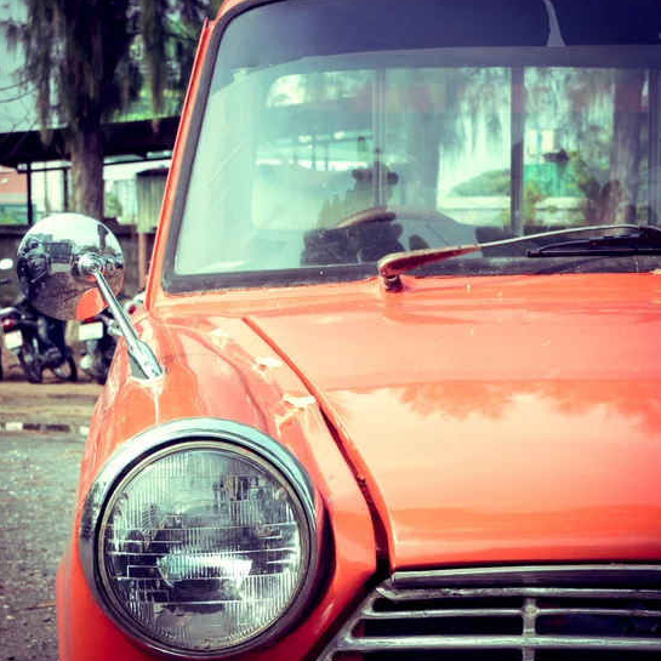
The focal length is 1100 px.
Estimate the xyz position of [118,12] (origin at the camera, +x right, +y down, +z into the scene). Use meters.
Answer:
(-2.30, -3.44, 11.95)

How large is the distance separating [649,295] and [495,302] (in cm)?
30

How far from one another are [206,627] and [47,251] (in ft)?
3.15

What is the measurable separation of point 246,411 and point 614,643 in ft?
1.95

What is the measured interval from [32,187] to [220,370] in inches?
723

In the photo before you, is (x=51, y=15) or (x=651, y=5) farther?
(x=51, y=15)

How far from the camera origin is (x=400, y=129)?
2.55 metres

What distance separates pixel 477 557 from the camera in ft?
4.57

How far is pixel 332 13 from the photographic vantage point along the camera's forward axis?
2.59 m

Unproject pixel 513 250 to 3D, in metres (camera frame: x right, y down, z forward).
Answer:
(0.38, -0.17, 2.31)

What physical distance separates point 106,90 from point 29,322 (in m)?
3.08

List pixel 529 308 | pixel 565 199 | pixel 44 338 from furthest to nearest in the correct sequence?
pixel 44 338
pixel 565 199
pixel 529 308

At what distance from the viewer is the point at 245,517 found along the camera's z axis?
144 centimetres

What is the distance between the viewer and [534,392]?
1625mm

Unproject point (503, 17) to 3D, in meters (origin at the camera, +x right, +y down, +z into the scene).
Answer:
(0.40, -0.72, 2.56)

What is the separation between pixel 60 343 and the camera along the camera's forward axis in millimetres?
10716

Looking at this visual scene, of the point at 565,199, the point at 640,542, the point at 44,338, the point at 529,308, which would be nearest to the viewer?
the point at 640,542

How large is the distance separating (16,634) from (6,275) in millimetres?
14489

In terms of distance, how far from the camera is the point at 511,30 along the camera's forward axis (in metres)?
2.55

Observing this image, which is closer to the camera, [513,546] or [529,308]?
[513,546]

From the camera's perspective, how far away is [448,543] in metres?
1.41

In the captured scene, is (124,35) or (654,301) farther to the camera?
(124,35)

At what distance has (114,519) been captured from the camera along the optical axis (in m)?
1.43
